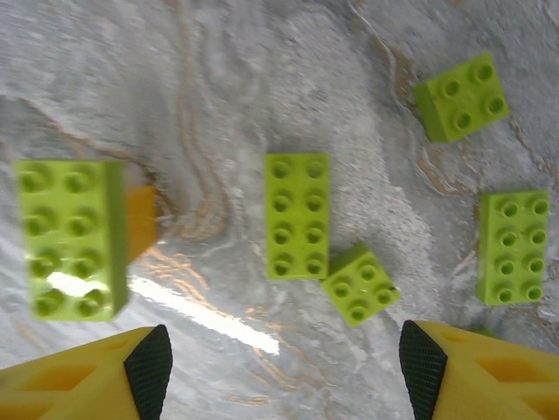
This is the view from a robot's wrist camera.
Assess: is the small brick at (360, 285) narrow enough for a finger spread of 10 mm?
No
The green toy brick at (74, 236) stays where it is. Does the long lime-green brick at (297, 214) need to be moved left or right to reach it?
Left
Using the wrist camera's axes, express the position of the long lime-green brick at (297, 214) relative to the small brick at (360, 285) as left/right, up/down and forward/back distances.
33 mm left, then 37 mm up, then 9 mm back
